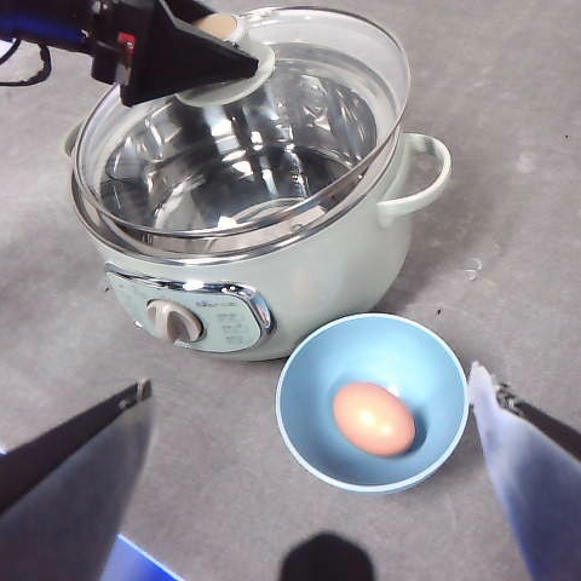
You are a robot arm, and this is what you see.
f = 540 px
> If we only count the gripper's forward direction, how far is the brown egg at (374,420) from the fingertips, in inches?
7.1 inches
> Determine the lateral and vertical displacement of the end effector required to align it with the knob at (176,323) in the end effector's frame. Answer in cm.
9.2 centimeters left / 7.7 centimeters down
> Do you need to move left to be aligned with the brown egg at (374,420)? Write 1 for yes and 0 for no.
0
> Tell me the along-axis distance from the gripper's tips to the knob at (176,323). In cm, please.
20.7 centimeters
